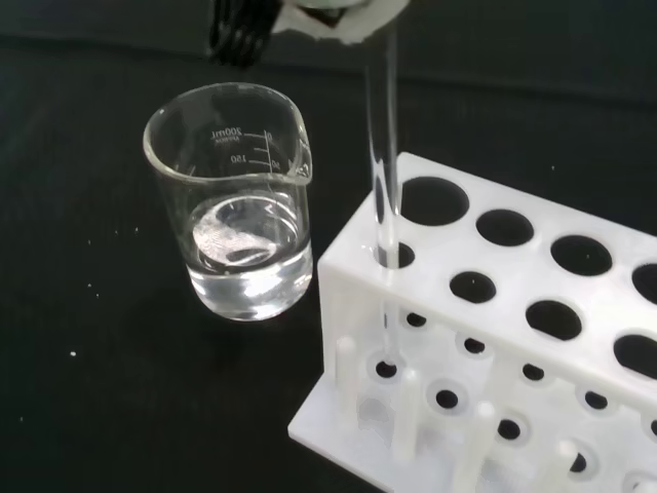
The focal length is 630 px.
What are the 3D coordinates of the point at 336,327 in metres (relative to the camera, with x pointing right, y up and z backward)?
(0.002, -0.033, -0.260)

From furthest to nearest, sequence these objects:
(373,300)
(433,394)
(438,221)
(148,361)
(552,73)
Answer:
(552,73) → (148,361) → (433,394) → (438,221) → (373,300)

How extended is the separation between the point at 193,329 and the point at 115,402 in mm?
50

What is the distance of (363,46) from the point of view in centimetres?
47.7

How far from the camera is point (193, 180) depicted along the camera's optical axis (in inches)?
9.95

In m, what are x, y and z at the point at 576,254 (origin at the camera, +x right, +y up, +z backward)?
(0.091, -0.002, -0.236)

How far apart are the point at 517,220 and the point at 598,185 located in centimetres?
15.6

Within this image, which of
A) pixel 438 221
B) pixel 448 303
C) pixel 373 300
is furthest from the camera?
pixel 438 221

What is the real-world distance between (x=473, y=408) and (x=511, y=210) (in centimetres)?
9.2

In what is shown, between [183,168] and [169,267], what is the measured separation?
73mm

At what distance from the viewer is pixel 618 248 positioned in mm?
229

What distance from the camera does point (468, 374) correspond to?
28.9 centimetres

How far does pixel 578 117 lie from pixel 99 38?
1.199 feet

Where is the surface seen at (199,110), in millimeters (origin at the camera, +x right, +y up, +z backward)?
(-60, 62, -286)

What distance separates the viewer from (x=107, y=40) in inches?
19.62

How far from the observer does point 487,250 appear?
0.754 ft

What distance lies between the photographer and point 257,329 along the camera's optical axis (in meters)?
0.315

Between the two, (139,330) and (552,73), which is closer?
(139,330)

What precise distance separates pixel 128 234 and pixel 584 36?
362 millimetres

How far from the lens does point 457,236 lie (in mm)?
235

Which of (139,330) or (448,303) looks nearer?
(448,303)

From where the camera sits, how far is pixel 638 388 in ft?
0.632

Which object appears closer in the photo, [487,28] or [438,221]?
[438,221]
